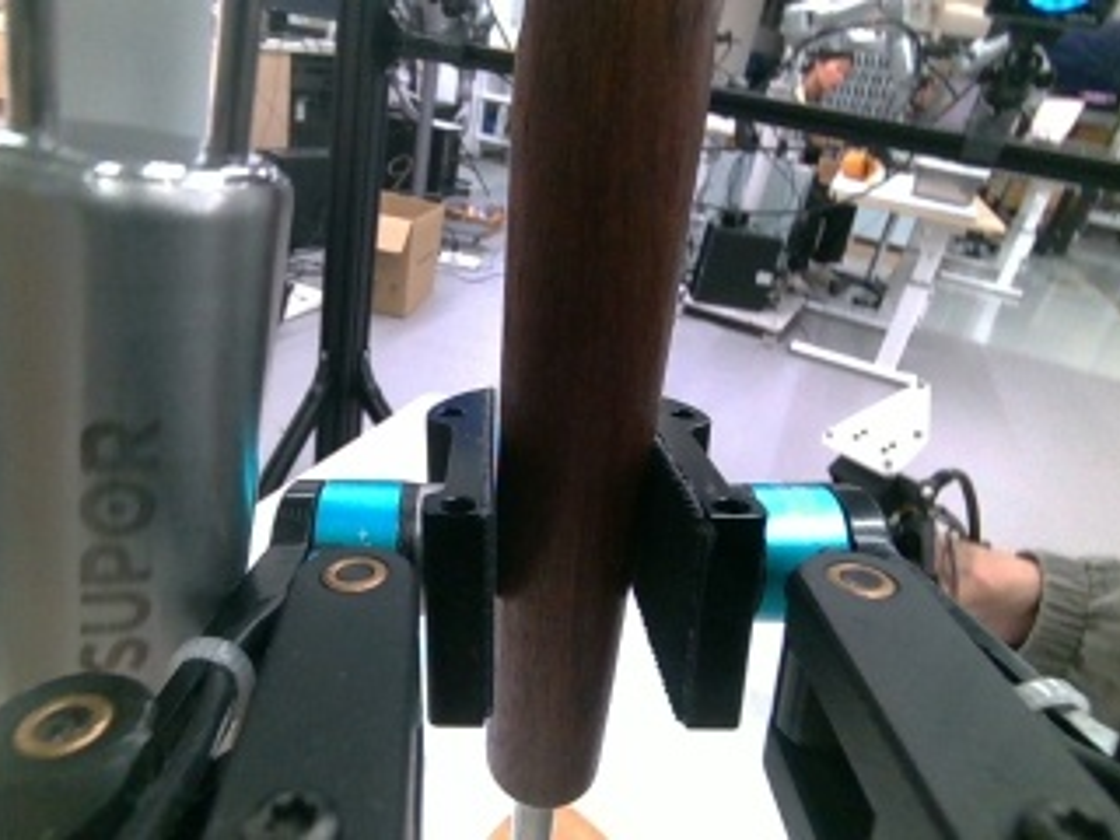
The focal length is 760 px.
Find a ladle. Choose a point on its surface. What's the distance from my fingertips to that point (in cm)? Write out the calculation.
Where the fingertips would meet: at (551, 468), depth ≈ 11.4 cm
Ladle: at (593, 351), depth ≈ 8.3 cm
Forward = object depth - fingertip depth = 8.3 - 11.4 = -3.1 cm
Right of the fingertips ≈ 0.2 cm
Down from the fingertips ≈ -1.5 cm
Distance = √(forward² + right² + down²) = √((-3.1)² + 0.2² + (-1.5)²) = 3.4 cm
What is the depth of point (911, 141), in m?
1.063
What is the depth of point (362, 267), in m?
1.565
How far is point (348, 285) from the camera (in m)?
1.563
